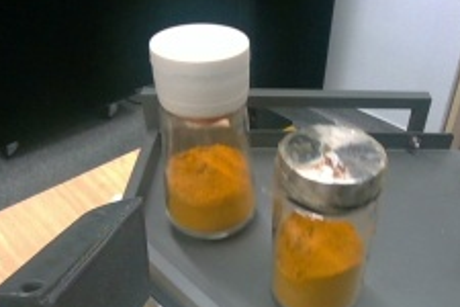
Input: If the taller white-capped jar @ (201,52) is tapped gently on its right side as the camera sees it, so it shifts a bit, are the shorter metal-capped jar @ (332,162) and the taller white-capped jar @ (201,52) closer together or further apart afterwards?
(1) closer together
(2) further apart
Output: (2)
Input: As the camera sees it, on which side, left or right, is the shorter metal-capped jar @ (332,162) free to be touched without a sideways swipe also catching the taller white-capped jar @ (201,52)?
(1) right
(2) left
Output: (1)
